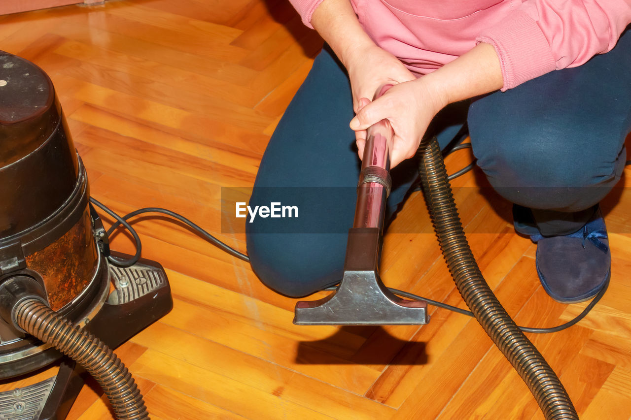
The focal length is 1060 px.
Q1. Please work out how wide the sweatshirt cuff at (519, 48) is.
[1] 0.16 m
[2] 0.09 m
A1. [2]

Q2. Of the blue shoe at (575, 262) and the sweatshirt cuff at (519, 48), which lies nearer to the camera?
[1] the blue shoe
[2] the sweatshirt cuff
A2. [2]

